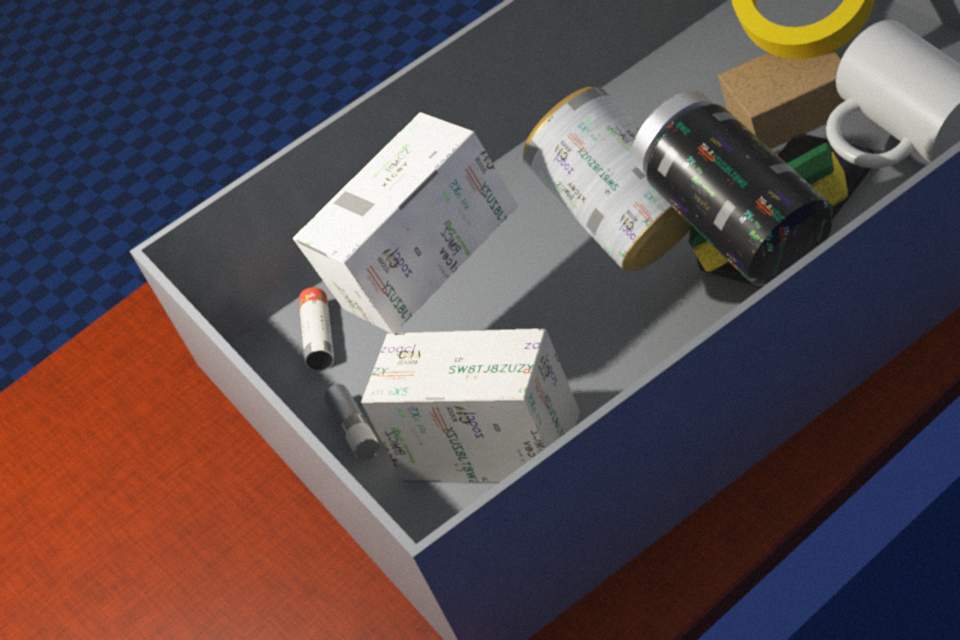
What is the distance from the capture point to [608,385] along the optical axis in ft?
4.15

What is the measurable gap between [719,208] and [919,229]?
126mm

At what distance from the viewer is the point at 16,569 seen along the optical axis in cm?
132.0

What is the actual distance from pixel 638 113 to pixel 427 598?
0.51 metres

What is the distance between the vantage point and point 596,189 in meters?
1.23

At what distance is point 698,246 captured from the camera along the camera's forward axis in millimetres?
1251

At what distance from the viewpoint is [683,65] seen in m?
1.49

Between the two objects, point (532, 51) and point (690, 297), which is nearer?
point (690, 297)

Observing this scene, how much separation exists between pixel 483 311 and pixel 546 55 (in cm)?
22.7

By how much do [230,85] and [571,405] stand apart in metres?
1.81

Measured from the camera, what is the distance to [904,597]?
55.1cm

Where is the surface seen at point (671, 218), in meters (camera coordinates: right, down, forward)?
(0.125, -0.066, 1.224)

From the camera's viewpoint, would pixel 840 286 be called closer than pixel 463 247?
Yes

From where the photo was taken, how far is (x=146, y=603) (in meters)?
1.26

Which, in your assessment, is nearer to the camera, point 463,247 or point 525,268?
point 463,247

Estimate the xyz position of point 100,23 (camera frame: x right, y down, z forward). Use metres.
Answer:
(-0.647, -0.505, 3.201)

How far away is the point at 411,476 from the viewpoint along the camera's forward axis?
125.1 centimetres
